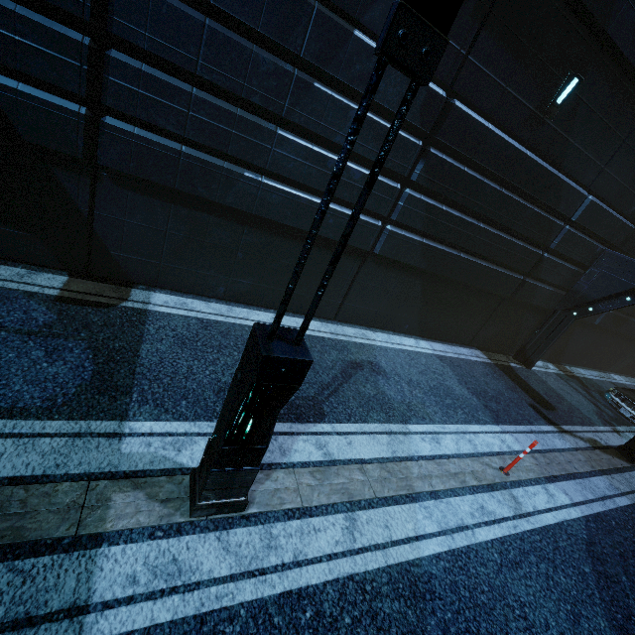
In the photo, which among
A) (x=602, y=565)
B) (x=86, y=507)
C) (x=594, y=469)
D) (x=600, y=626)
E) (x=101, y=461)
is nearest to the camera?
(x=86, y=507)

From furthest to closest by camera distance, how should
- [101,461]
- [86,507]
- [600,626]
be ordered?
1. [600,626]
2. [101,461]
3. [86,507]

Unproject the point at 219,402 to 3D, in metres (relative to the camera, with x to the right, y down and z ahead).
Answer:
(-1.61, 1.39, 5.21)

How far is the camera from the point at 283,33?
5.19 m

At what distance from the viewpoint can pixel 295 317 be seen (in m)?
8.61

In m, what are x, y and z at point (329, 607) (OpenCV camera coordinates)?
(0.14, 3.17, 3.47)

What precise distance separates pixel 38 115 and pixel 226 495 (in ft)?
20.4

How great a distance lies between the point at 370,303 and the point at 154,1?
7.44 meters

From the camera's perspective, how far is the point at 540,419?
9336 millimetres

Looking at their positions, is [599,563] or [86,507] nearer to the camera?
[86,507]

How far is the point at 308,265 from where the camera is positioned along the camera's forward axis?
8.02m

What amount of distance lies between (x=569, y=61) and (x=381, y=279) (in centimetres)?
630

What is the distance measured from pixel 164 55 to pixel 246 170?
202 centimetres

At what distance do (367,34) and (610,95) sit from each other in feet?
21.9

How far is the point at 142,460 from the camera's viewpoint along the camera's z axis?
3992 millimetres

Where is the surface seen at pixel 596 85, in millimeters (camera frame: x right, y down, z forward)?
(6718, -5572, 7637)

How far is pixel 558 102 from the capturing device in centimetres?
750

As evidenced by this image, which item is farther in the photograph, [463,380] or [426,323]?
[426,323]

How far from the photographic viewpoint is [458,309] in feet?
35.2

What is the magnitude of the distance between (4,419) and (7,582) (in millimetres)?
1821

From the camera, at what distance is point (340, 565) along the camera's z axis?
12.7 ft

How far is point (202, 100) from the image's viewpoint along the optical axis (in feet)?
17.6

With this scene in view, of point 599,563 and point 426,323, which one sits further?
point 426,323
